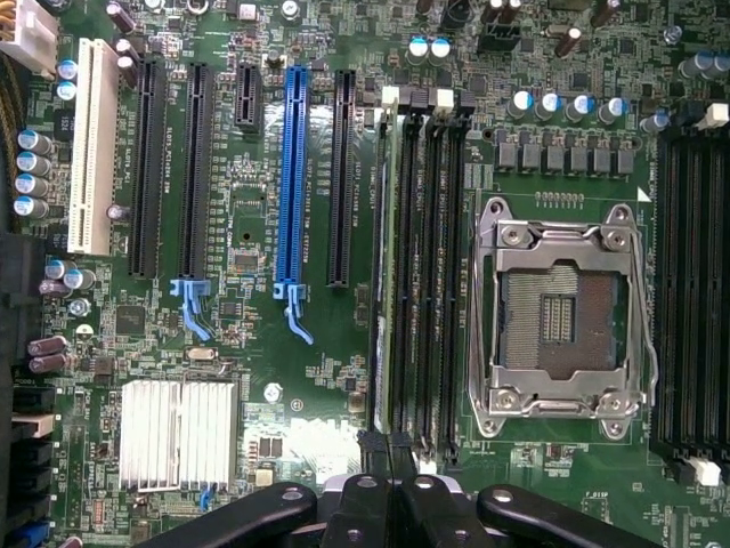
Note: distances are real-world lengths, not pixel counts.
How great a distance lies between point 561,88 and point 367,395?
160 millimetres

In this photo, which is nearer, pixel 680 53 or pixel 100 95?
pixel 100 95

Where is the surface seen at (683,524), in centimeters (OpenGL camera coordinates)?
(14.1, -10.8, -19.6)

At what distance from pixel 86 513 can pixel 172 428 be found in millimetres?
55

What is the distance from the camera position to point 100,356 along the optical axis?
187 millimetres

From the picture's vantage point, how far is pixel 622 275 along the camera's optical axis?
195 millimetres

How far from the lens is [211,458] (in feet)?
0.593

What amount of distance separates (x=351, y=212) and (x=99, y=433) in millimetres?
142

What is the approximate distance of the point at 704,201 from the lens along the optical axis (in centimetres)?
19.7

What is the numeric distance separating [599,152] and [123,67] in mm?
201

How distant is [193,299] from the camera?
177 millimetres

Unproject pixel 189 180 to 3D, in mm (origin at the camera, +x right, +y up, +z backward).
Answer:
(-73, 41, -188)

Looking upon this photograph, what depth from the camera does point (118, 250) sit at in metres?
0.190

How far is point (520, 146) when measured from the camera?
0.195m

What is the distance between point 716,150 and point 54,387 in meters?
0.305

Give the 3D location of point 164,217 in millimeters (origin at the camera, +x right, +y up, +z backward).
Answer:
(-85, 26, -190)

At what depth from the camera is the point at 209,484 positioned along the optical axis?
184mm

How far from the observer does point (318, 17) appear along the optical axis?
0.641 ft

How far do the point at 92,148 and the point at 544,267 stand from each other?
19.0cm
